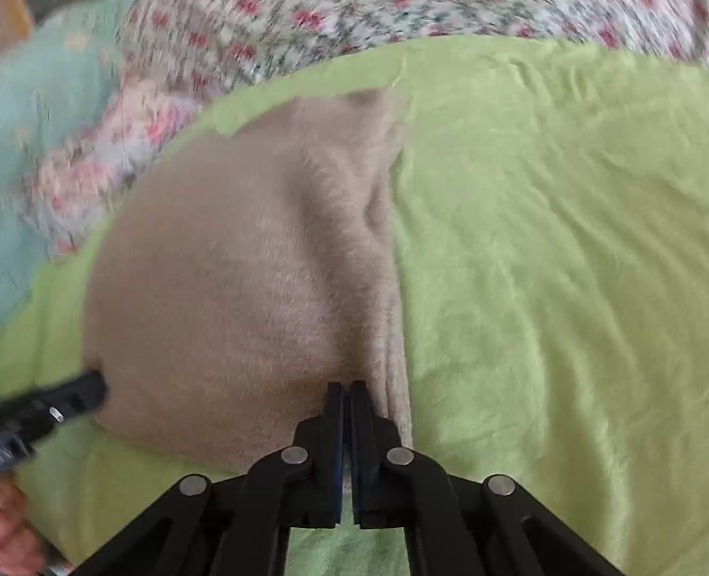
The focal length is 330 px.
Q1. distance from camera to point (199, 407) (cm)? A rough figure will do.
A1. Maybe 12cm.

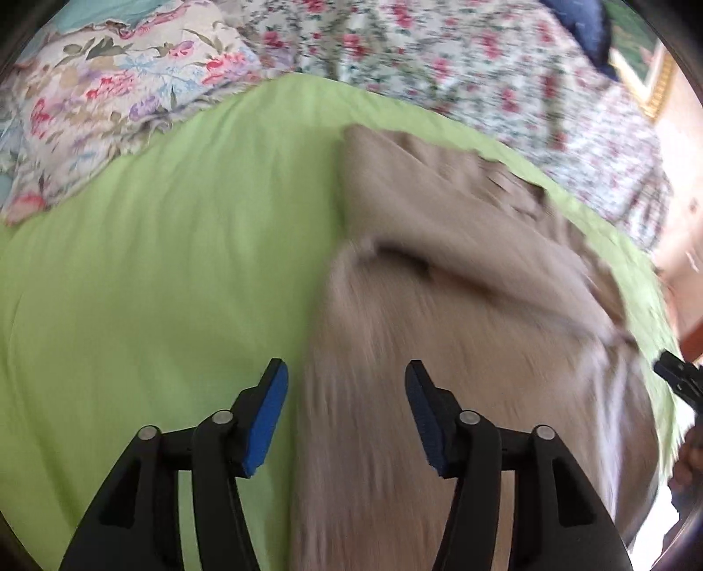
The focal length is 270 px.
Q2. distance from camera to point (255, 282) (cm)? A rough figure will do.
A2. Maybe 16cm.

